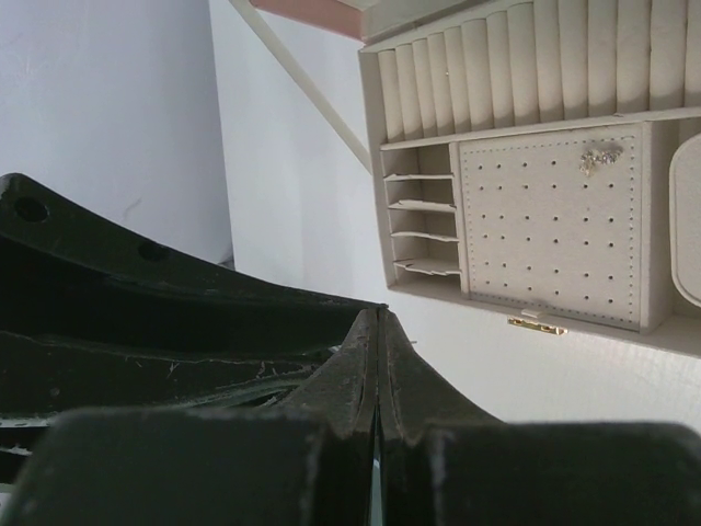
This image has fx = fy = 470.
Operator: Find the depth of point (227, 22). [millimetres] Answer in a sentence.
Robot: In camera coordinates, point (227, 22) has a depth of 585 millimeters.
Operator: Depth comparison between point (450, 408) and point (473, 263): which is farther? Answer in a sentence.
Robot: Of point (450, 408) and point (473, 263), the camera is farther from point (473, 263).
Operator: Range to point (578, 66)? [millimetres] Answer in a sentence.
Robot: The depth of point (578, 66) is 213 millimeters.
